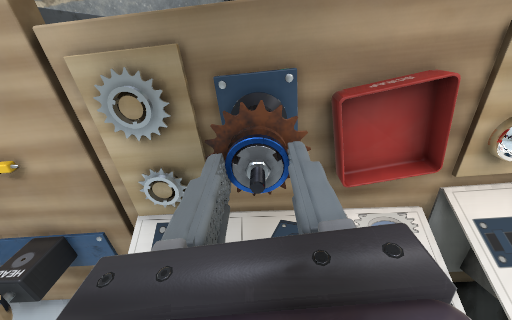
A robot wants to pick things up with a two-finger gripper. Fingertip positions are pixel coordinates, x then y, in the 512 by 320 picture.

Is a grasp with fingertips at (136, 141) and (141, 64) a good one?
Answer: Yes

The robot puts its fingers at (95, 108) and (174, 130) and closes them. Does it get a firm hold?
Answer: Yes

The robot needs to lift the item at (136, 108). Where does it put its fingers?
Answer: [[105, 65], [160, 138]]

